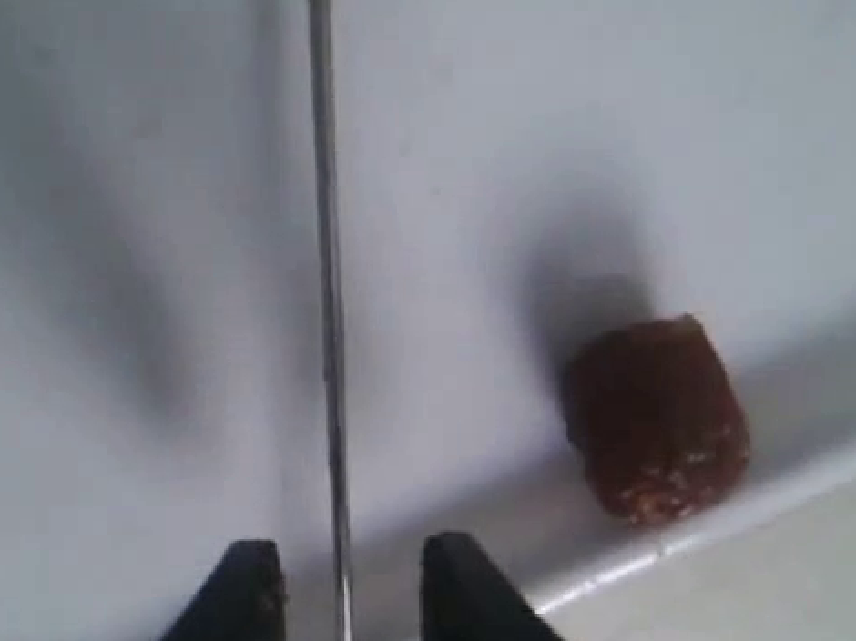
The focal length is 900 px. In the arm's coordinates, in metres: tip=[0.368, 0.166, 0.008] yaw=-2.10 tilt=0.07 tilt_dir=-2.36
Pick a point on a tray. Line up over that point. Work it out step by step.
Tray: pixel (39, 388)
Going straight down, the gripper lands at: (336, 522)
Error right in the picture ≈ -0.043 m
Error up in the picture ≈ 0.024 m
Picture right, in the arm's axes = (cos(yaw), sin(yaw)) = (cos(-2.10), sin(-2.10)) = (-0.505, -0.863)
Picture up, in the arm's axes = (-sin(yaw), cos(yaw)) = (0.863, -0.505)
Move = error right * picture right + error up * picture up = -0.043 * (-0.505, -0.863) + 0.024 * (0.863, -0.505) = (0.042, 0.025) m
Target = tip + move = (0.368, 0.166) + (0.042, 0.025) = (0.410, 0.191) m
Length of the move = sqrt(0.042^2 + 0.025^2) = 0.049 m
Already lined up (within 0.02 m)? 0.049 >= 0.02, so no
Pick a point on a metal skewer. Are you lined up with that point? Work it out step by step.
Metal skewer: pixel (343, 640)
Going straight down, the gripper lands at: (336, 522)
Error right in the picture ≈ 0.001 m
Error up in the picture ≈ -0.017 m
Picture right, in the arm's axes = (cos(yaw), sin(yaw)) = (cos(-2.10), sin(-2.10)) = (-0.505, -0.863)
Picture up, in the arm's axes = (-sin(yaw), cos(yaw)) = (0.863, -0.505)
Move = error right * picture right + error up * picture up = 0.001 * (-0.505, -0.863) + (-0.017) * (0.863, -0.505) = (-0.015, 0.008) m
Target = tip + move = (0.368, 0.166) + (-0.015, 0.008) = (0.353, 0.174) m
Length of the move = sqrt((-0.015)^2 + 0.008^2) = 0.017 m
Lined up (within 0.02 m)? 0.017 < 0.02, so yes
